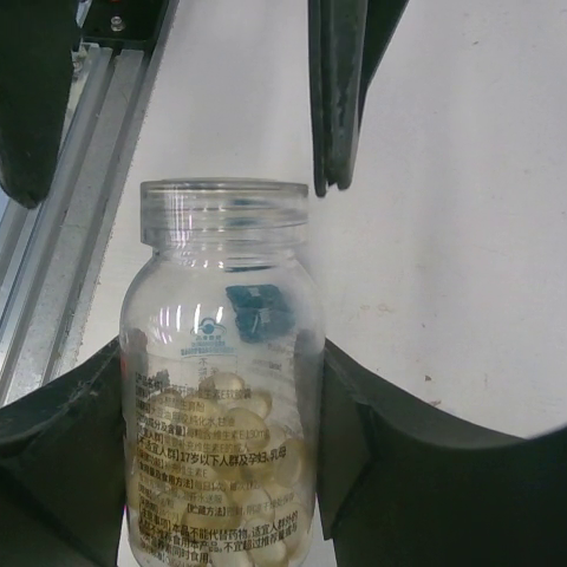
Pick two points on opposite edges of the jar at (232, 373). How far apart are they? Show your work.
True size ≈ 4.6 cm
Edge pixels: (123, 373), (319, 373)
Size in the image = 319 - 123 = 196 px
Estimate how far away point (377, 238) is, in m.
0.333
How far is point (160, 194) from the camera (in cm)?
9.8
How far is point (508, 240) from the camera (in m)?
0.328
